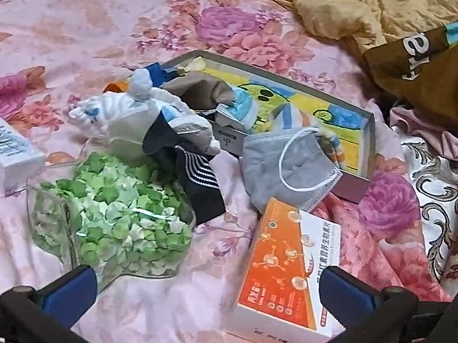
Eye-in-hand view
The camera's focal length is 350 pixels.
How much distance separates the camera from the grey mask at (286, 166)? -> 34.1cm
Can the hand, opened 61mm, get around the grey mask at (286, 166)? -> no
